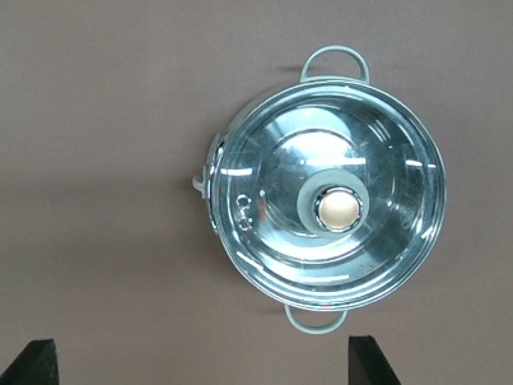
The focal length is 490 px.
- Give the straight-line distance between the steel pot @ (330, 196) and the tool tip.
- 12.4 inches
